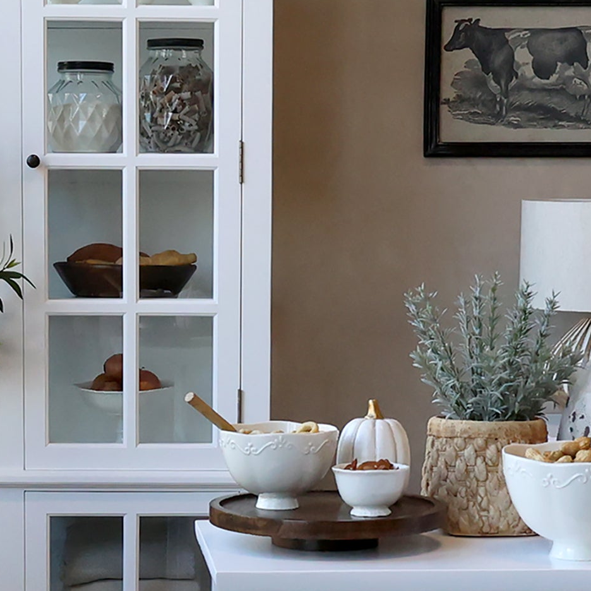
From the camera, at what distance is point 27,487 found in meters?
2.58

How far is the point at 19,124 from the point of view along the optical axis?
2.53 metres

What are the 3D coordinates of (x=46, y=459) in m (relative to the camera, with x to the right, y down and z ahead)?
(-0.50, 0.33, 2.60)

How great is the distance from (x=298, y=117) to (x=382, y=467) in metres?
1.57

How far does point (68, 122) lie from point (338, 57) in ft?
2.28

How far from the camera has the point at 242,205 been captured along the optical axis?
260cm

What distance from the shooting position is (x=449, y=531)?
1557 millimetres

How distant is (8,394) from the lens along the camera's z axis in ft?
8.43

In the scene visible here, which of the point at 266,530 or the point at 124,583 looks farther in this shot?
the point at 124,583

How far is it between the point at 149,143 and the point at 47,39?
0.29 meters

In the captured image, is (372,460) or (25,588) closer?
(372,460)

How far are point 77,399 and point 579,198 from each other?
1.25 meters

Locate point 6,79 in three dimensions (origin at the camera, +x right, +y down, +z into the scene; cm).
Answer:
(-57, -43, 252)

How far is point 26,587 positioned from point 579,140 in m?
1.57

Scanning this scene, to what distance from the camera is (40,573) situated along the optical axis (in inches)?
103

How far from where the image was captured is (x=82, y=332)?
8.51 feet

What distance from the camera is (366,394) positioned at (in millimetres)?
2993

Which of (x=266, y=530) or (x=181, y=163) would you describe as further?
(x=181, y=163)

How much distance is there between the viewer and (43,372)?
2579mm

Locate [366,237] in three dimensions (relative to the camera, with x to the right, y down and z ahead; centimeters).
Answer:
(16, -13, 298)

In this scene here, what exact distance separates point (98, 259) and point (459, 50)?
975 millimetres
